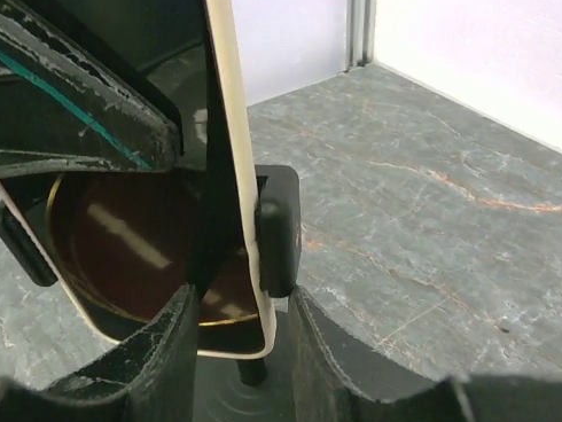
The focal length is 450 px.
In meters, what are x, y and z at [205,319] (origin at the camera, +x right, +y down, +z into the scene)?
(-0.027, 0.039, 0.158)

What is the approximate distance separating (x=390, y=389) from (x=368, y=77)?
1.932 feet

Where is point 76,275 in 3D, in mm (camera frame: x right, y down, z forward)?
(-71, 23, 150)

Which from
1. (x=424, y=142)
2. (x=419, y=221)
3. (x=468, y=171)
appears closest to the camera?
(x=419, y=221)

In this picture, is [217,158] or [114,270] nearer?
[217,158]

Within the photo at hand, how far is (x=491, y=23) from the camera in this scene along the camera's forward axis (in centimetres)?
50.6

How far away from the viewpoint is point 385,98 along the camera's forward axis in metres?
0.566

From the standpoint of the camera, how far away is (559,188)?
0.410 m

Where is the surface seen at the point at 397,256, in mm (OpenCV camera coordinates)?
(92, 36, 361)

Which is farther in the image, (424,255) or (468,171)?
(468,171)

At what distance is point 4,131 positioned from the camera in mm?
94

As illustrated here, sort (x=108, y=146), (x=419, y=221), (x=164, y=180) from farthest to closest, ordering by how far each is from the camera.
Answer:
1. (x=419, y=221)
2. (x=164, y=180)
3. (x=108, y=146)

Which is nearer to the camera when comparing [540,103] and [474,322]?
[474,322]

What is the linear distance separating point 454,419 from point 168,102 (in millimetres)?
85

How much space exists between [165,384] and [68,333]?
0.945 ft

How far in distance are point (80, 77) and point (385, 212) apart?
1.122 feet

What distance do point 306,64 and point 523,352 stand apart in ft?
1.681

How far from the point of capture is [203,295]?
0.149 meters

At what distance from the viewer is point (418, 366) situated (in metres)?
0.287

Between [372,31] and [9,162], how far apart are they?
657 mm

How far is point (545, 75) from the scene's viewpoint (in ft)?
1.550

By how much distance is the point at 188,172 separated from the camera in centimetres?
11.5

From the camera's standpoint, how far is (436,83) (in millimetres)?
601
